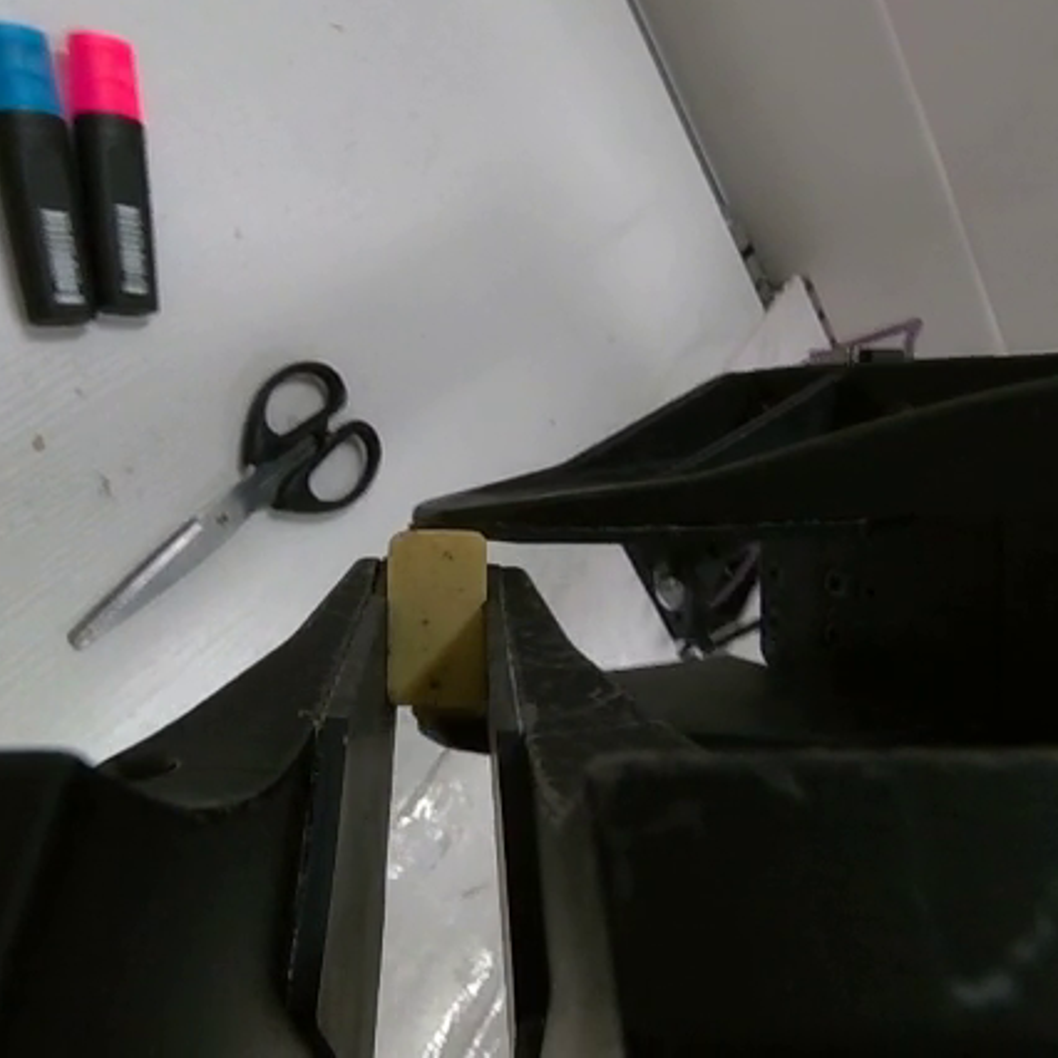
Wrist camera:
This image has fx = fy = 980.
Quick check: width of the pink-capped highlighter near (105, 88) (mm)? about 23 mm
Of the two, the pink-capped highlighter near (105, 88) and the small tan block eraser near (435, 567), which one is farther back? the pink-capped highlighter
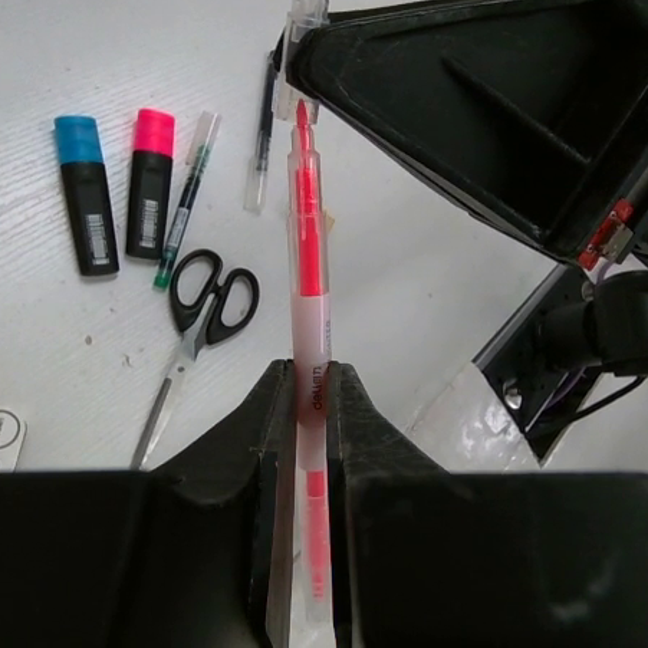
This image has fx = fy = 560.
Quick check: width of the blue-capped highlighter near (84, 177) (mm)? about 25 mm
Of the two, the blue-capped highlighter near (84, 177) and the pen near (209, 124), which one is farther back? the pen
